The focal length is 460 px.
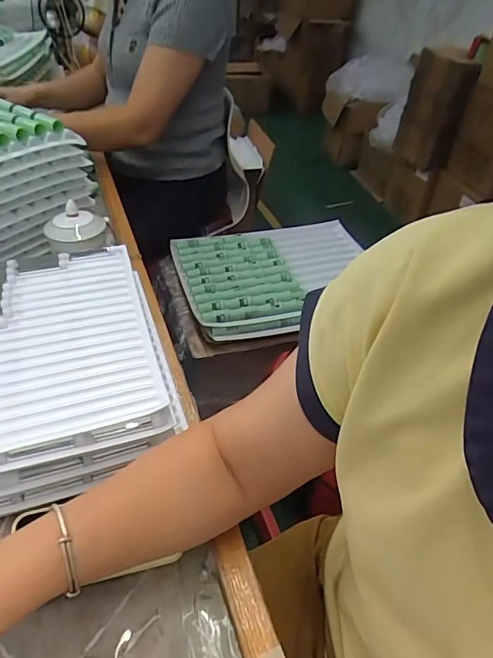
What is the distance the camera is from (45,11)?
1.548m

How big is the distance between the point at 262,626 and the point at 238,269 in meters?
0.765

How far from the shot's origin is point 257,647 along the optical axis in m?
0.358

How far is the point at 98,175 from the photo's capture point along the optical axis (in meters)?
0.986

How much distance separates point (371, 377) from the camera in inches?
9.60

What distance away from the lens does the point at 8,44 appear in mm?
1282

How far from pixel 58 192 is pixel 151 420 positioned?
45.3 cm

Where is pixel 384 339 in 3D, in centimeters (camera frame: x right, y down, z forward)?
(7.0, 0.5, 23.5)

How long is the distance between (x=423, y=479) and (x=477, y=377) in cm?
6.1

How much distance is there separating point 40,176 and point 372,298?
23.74 inches

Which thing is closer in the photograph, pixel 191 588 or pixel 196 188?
pixel 191 588

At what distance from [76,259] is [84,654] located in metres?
0.455

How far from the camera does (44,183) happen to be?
0.690 m

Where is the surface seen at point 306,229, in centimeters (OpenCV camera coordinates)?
(15.3, -25.7, 119.7)

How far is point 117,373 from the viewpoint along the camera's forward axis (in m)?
0.482

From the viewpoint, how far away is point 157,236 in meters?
1.248

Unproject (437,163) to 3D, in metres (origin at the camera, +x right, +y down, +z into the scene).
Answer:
(0.841, -0.732, 2.052)

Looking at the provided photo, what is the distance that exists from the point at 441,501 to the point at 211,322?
710 millimetres

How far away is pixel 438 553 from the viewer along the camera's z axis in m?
0.228

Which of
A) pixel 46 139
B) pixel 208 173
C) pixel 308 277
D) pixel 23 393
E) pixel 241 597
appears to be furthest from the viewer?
pixel 208 173

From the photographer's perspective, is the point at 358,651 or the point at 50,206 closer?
the point at 358,651

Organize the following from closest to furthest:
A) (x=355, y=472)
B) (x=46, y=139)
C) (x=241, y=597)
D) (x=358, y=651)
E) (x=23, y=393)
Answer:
(x=355, y=472)
(x=358, y=651)
(x=241, y=597)
(x=23, y=393)
(x=46, y=139)

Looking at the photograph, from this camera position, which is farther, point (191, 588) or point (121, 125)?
point (121, 125)
